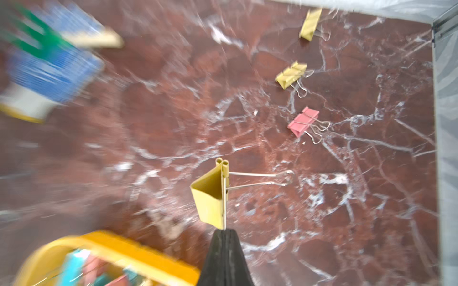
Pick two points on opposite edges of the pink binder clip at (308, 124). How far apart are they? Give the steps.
Real size ≈ 6.0 cm
Edges: (298, 114), (322, 138)
Size in pixels = sqrt((322 - 298)^2 + (138 - 114)^2) = 34 px
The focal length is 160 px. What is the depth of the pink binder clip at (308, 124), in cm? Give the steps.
Depth = focal length * real size / size in pixels = 160 * 6.0 / 34 = 28.2 cm
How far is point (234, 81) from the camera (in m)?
0.31
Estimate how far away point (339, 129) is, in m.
0.30
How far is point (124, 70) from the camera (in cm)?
31.1
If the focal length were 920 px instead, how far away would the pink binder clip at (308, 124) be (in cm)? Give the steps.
Depth = focal length * real size / size in pixels = 920 * 6.0 / 34 = 162.4 cm
